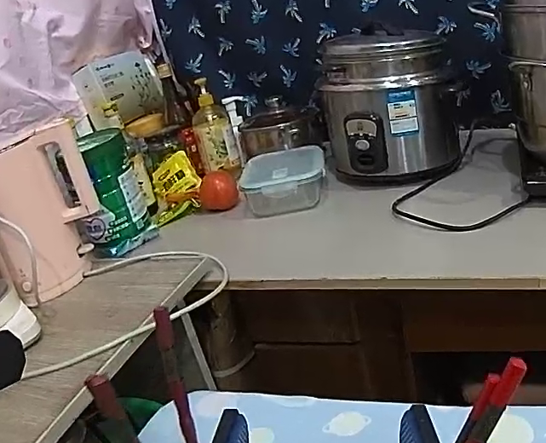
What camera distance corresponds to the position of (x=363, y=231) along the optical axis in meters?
0.784

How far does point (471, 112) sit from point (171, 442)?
0.953 m

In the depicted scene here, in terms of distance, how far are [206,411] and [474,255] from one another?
38.6 cm

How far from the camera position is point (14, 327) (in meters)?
0.638

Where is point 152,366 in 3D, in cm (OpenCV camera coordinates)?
(-18.8, 21.9, 78.0)

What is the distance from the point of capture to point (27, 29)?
0.945 meters

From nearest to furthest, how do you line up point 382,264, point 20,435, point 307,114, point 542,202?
point 20,435, point 382,264, point 542,202, point 307,114

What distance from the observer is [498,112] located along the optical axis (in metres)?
1.100

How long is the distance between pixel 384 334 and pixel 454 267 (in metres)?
0.243

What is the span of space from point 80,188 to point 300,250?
0.342m

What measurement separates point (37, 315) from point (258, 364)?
427 millimetres

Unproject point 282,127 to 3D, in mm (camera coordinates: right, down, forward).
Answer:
(18, -200, 1112)

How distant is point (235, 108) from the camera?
124.1 cm

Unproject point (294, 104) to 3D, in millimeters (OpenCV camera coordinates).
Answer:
(49, -291, 1291)

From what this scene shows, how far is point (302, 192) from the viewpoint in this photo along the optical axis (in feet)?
2.943

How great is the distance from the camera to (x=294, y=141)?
3.661ft

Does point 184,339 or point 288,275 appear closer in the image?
point 288,275

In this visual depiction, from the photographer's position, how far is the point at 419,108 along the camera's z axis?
861mm

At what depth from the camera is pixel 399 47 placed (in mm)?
844

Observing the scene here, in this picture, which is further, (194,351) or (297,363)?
(297,363)

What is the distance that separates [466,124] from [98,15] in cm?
87.3

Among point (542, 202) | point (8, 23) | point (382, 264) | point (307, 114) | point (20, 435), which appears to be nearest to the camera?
point (20, 435)

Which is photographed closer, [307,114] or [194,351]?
[194,351]
